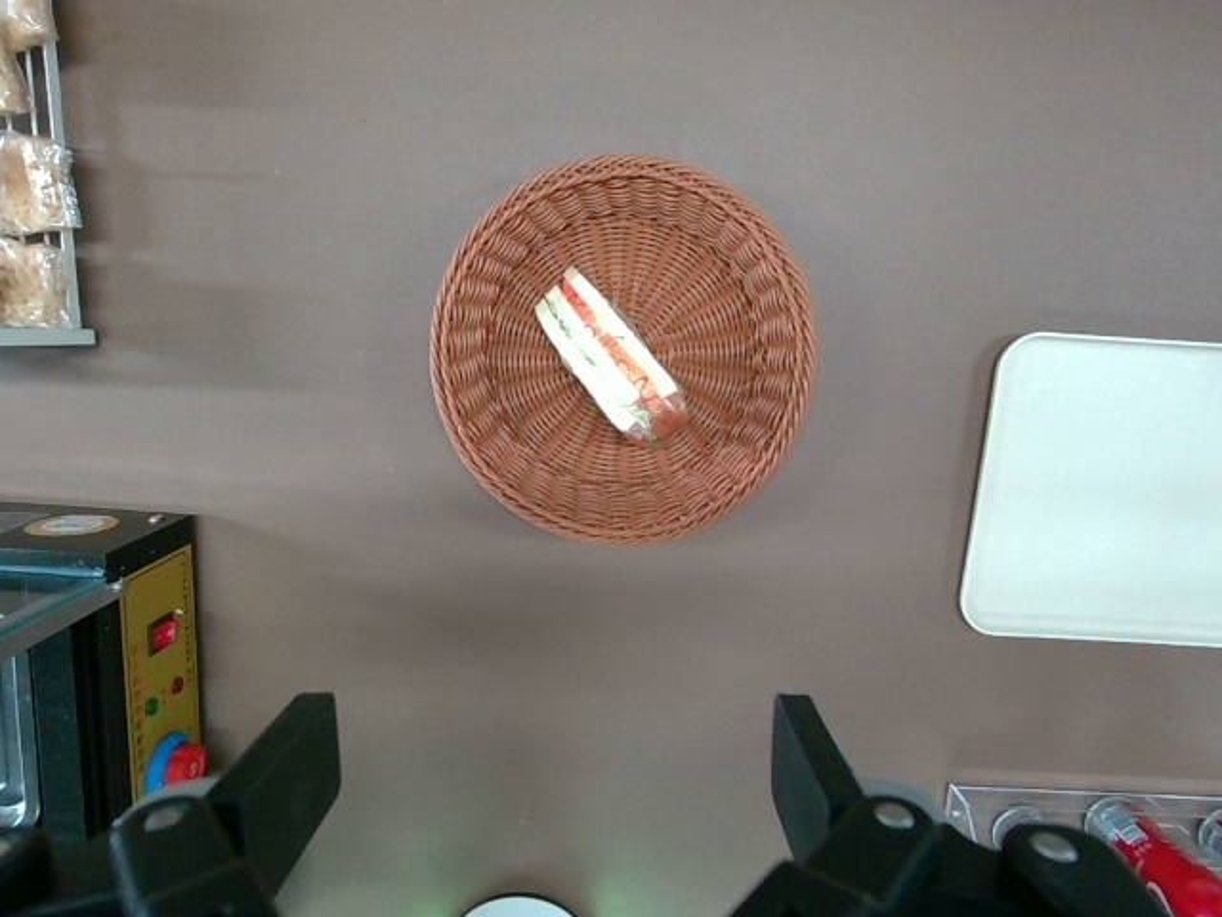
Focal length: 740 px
### Locate the cream tray and estimate the distance from the camera (cm). Don't guess: give can't see it if it isn't shown.
(x=1096, y=488), 64 cm

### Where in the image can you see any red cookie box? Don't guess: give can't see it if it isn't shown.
can't see it

### Locate a sandwich with one point. Don't guess: give can't see it if it isn't shown.
(x=606, y=358)

### Point to the round reddish-brown basket. Don't guess: give can't see it if it isn't shown.
(x=495, y=440)

